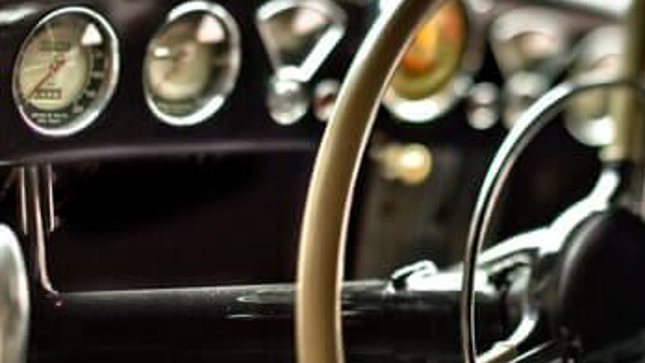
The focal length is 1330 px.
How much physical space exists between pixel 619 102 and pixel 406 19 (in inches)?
9.8

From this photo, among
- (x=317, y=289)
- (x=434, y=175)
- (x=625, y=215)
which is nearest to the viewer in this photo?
(x=317, y=289)

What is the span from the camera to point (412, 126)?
3.91 ft

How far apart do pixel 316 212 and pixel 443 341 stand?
0.53 ft

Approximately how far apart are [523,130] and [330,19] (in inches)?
12.7

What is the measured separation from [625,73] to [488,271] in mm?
189

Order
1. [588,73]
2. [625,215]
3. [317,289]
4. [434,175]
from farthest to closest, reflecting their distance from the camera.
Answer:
[588,73]
[434,175]
[625,215]
[317,289]

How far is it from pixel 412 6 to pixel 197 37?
1.01 feet

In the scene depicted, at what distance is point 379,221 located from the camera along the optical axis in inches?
43.5

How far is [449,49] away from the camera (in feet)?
4.07

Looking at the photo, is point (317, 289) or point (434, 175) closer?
point (317, 289)

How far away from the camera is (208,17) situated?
1095 mm

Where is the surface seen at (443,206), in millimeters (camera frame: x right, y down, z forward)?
(103, 21, 1134)

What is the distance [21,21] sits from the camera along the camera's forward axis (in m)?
0.93

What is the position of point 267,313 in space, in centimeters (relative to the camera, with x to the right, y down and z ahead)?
(-4, 10, 97)

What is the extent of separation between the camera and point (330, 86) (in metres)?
1.14

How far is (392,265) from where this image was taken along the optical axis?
3.26 ft

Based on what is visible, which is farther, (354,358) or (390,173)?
(390,173)

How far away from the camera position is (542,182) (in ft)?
3.85

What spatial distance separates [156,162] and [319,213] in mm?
272

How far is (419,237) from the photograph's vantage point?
1.09 meters

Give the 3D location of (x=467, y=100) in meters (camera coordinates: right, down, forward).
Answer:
(0.13, -0.07, 1.24)

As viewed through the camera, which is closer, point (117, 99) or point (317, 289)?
point (317, 289)
